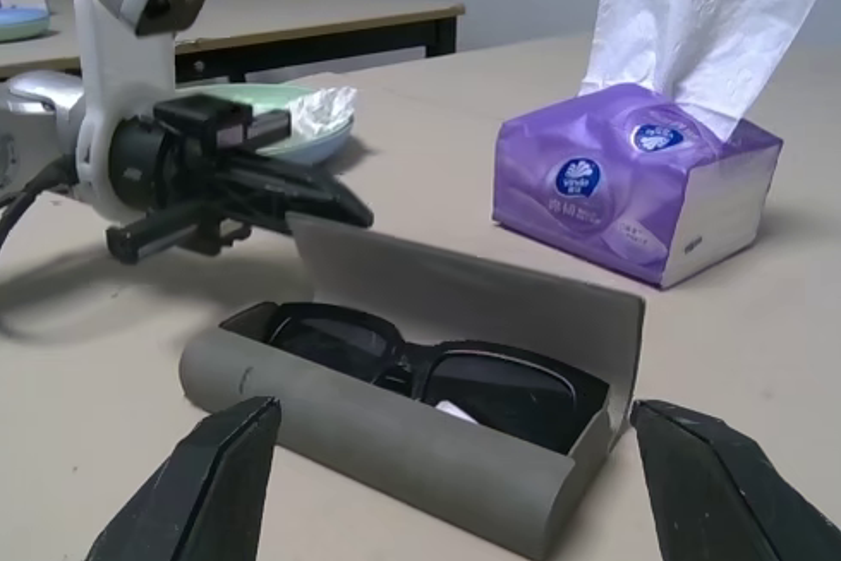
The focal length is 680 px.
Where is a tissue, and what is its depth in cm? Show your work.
Pixel: (694, 28)
Edge pixels: (599, 11), (786, 49)
Size in pixels = √((786 - 599)² + (49 - 11)²) = 191 px
True size ≈ 9.8 cm
Depth = focal length · true size / size in pixels = 680 · 9.8 / 191 = 34.9 cm
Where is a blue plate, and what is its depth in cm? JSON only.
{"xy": [7, 24], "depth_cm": 114.7}
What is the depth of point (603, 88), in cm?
37.7
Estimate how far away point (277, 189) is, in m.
0.289
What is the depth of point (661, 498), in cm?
11.2
